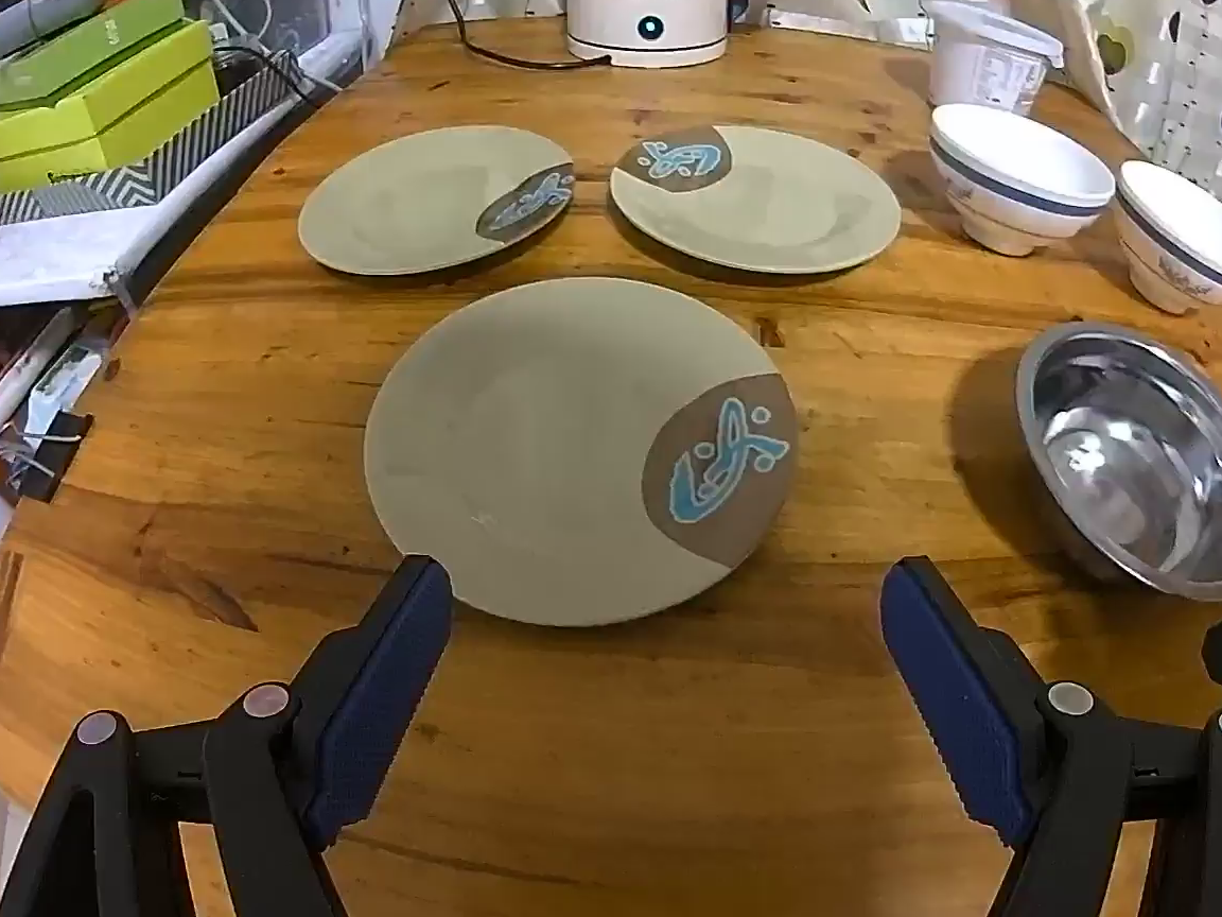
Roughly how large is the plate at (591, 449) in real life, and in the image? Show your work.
Actual size ~ 14.7 cm
Edge pixels: (364, 451), (797, 451)
Size in pixels = 797 - 364 = 433 px
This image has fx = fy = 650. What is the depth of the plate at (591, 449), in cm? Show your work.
Depth = focal length * actual size / size in pixels = 650 * 14.7 / 433 = 22.1 cm
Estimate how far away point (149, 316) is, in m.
0.272
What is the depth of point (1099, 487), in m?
0.215
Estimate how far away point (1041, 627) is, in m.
0.181
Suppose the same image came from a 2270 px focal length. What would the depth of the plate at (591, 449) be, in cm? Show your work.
Depth = focal length * actual size / size in pixels = 2270 * 14.7 / 433 = 77.1 cm
